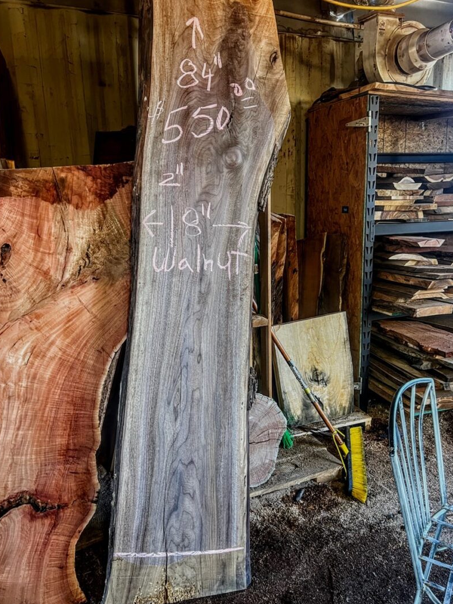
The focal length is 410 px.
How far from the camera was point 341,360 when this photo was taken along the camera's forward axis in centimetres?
232

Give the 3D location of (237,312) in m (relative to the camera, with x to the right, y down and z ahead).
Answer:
(0.04, 0.03, 1.28)

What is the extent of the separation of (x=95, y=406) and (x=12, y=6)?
2.01 metres

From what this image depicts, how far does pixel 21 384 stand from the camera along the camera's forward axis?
1.18 metres

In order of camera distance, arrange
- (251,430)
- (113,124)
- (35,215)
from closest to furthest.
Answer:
(35,215) → (251,430) → (113,124)

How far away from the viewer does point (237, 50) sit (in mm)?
1191

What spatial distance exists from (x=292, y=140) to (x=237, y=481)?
2.13 meters

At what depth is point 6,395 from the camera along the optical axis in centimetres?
118

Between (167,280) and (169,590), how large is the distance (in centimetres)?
99

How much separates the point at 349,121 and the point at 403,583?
6.87ft

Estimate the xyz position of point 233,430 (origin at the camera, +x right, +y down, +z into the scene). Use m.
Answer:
(0.02, 0.41, 1.31)

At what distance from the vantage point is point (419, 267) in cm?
230

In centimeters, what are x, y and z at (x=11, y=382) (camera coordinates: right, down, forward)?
(-62, 23, 118)

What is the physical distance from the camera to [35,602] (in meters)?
1.25

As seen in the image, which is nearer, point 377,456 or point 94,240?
point 94,240

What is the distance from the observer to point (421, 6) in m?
2.66

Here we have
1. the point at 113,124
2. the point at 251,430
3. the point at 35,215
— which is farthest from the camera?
the point at 113,124

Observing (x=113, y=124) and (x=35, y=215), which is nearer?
(x=35, y=215)

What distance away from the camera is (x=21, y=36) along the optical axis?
201cm

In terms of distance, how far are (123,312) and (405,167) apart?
6.18ft

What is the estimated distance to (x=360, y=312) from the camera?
2308 mm

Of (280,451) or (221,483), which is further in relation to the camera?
(280,451)

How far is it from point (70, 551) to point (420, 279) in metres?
2.06
